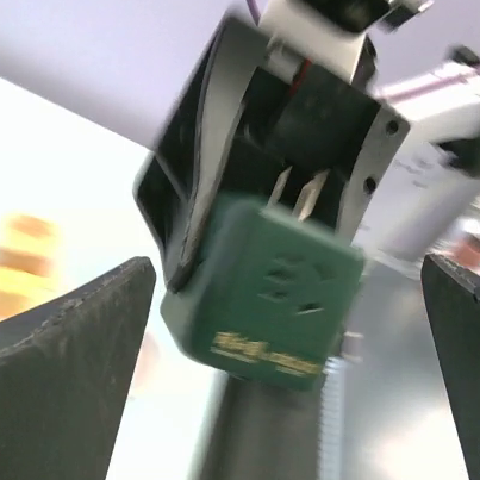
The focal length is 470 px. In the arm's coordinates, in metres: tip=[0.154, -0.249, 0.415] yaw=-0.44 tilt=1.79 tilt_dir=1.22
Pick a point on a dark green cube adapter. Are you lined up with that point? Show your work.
Dark green cube adapter: pixel (259, 315)
Where the gripper would land if lowered straight down: (269, 290)
Error right in the image ~ -0.001 m
Error up in the image ~ -0.004 m
Image right, in the arm's axes = (cos(yaw), sin(yaw)) = (cos(-0.44), sin(-0.44)) = (0.905, -0.426)
Image up, in the arm's axes = (-sin(yaw), cos(yaw)) = (0.426, 0.905)
Move = error right * image right + error up * image up = -0.001 * (0.905, -0.426) + (-0.004) * (0.426, 0.905) = (-0.003, -0.003) m
New position = tip + move = (0.154, -0.249) + (-0.003, -0.003) = (0.151, -0.252) m
Length of the move = sqrt((-0.003)**2 + (-0.003)**2) = 0.004 m
Lined up (within 0.02 m)? 0.004 < 0.02, so yes
